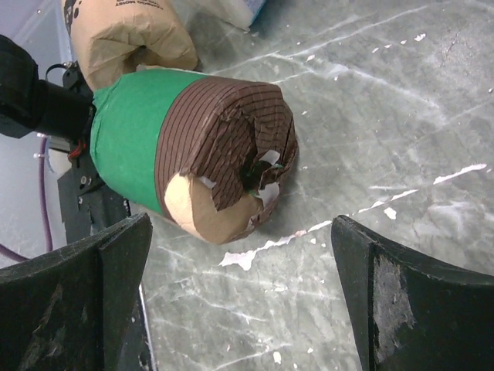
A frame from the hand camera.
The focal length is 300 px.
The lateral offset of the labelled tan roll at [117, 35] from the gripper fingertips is 11.2 centimeters to the left.
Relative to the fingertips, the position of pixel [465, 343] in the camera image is lower.
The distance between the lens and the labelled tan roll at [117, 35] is 25.5 centimeters.
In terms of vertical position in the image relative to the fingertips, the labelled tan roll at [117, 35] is further up.
